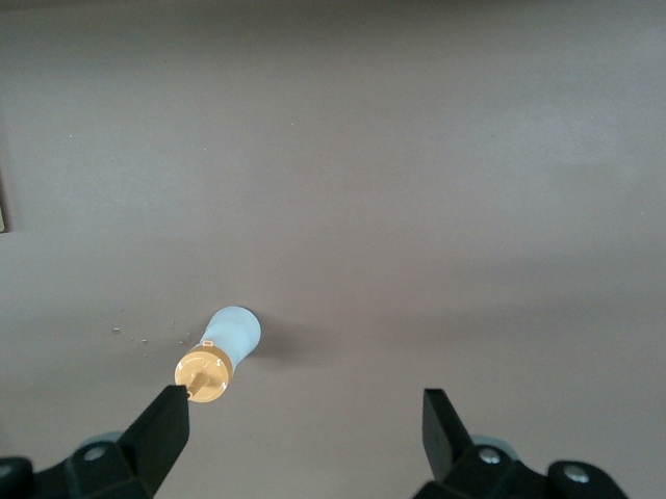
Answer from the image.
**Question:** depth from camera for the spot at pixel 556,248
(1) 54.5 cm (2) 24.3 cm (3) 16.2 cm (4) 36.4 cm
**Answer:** 1

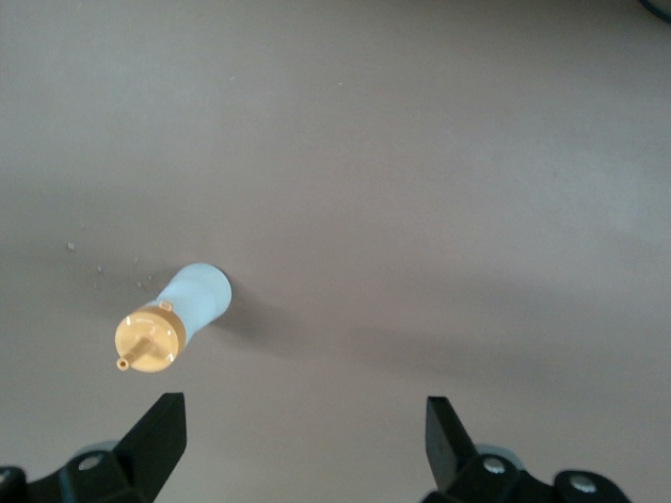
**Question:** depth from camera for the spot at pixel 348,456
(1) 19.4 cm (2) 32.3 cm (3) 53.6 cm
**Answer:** 3

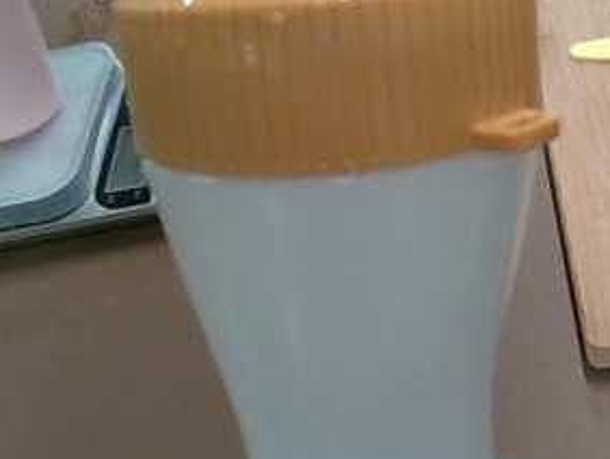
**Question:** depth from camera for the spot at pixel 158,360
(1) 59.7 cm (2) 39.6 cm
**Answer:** 2

